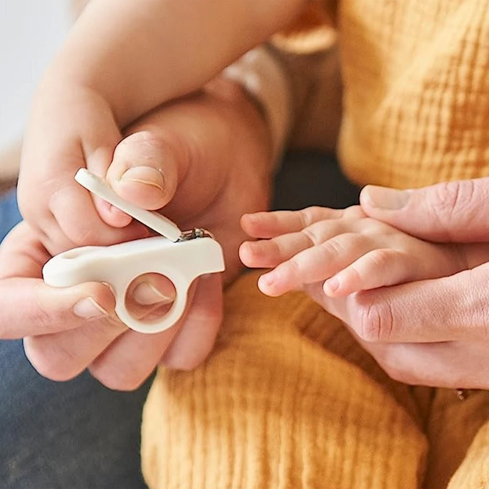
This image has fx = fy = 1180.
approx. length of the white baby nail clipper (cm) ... 5.2
